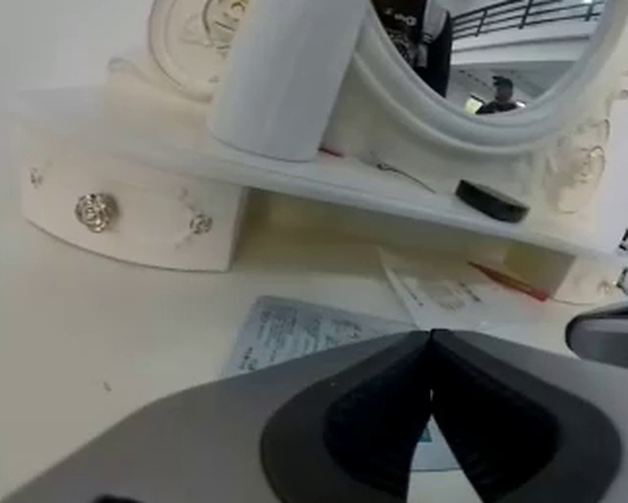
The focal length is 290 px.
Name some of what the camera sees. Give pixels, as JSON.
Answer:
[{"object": "glassy knob", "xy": [94, 212]}]

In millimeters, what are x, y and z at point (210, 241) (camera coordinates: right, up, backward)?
(-72, 6, -218)

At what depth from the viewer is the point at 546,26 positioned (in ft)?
7.308

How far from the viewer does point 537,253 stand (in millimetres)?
332

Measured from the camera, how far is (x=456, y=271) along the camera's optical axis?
324mm

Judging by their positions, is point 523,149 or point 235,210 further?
point 523,149

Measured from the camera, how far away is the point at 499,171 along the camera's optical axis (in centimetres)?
31.5

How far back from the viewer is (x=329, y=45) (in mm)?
173

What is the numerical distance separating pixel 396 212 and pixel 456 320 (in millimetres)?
116

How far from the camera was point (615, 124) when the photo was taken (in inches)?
10.97

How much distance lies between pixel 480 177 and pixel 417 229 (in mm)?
107

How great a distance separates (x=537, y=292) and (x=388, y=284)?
8.44 inches

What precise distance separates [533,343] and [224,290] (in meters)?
0.268

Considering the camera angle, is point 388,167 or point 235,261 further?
point 388,167

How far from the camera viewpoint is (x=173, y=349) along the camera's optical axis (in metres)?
0.166

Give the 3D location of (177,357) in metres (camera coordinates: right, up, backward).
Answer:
(-0.074, -0.056, -0.163)

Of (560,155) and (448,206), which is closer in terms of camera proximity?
(448,206)

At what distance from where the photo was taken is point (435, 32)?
1.841ft
